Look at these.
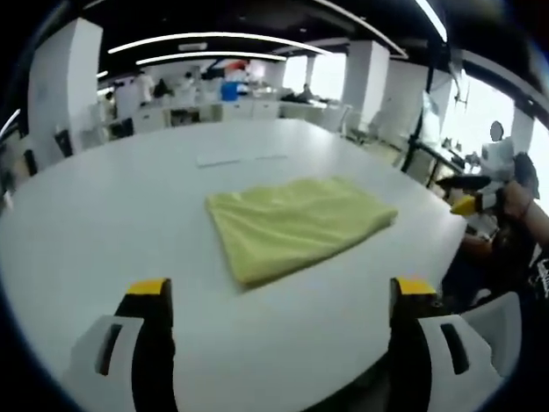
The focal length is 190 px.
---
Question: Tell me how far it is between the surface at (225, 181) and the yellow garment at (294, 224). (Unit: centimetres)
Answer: About 21.2 cm.

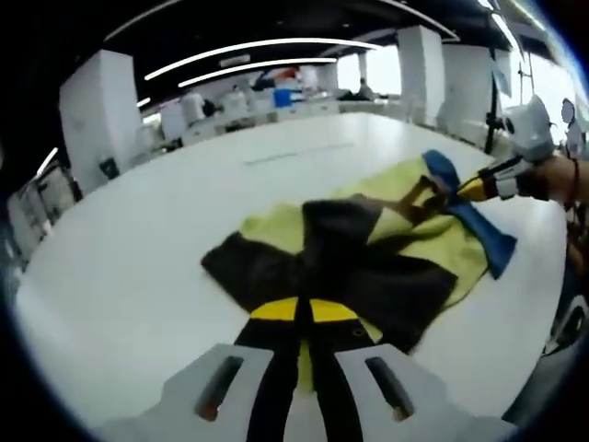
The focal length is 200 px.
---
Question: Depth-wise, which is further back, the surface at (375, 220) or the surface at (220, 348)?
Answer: The surface at (375, 220).

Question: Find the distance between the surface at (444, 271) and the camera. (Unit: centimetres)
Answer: About 13.0 cm.

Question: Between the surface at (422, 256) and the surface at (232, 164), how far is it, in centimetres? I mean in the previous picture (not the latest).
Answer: About 53.3 cm.

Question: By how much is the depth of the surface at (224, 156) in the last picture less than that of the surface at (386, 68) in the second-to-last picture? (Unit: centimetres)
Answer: 242.2 cm.

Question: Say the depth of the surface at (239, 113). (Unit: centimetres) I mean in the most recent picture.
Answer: About 197.7 cm.

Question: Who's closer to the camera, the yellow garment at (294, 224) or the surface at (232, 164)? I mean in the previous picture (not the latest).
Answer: The yellow garment at (294, 224).

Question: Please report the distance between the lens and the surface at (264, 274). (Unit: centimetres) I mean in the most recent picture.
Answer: About 14.6 cm.

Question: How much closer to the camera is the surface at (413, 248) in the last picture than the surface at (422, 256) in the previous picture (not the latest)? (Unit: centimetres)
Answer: 11.0 cm.

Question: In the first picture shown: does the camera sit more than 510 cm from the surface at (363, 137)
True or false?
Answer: False.

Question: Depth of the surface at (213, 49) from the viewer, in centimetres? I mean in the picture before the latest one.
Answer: About 425.3 cm.

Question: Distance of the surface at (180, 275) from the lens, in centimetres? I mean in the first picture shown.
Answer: About 22.9 cm.

